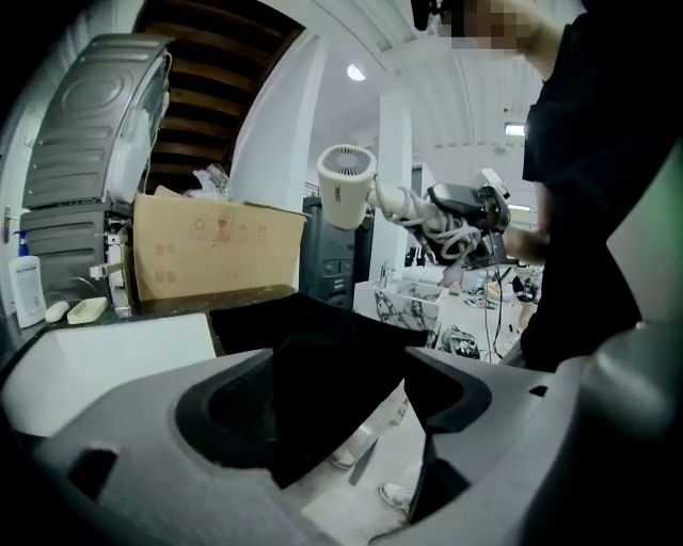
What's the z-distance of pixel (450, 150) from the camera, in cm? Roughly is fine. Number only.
204

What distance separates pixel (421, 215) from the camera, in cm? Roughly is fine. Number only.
19

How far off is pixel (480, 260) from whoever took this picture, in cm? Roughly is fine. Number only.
20

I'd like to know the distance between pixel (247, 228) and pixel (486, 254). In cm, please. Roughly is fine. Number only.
56

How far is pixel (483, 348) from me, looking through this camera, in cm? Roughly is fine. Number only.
144

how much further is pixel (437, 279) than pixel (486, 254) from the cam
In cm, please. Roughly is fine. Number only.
129

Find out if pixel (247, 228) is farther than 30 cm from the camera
Yes

